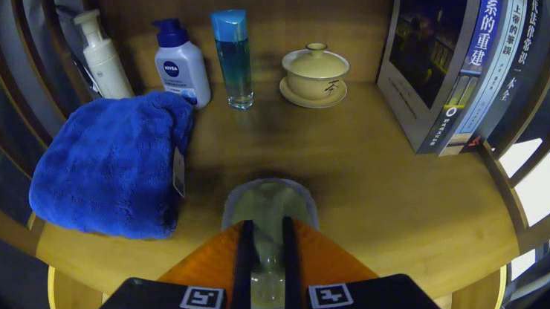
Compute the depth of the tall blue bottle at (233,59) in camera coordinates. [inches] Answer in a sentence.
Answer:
Along the camera's viewing axis, the tall blue bottle at (233,59) is 9.3 in out.
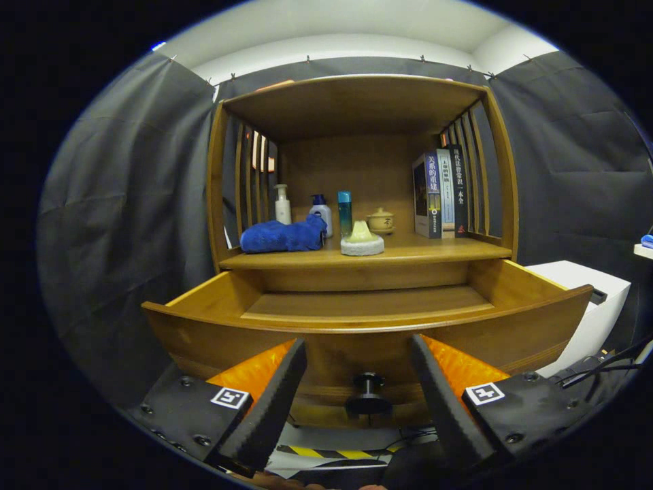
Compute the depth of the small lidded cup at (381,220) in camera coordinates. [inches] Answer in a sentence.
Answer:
Along the camera's viewing axis, the small lidded cup at (381,220) is 23.1 in out.
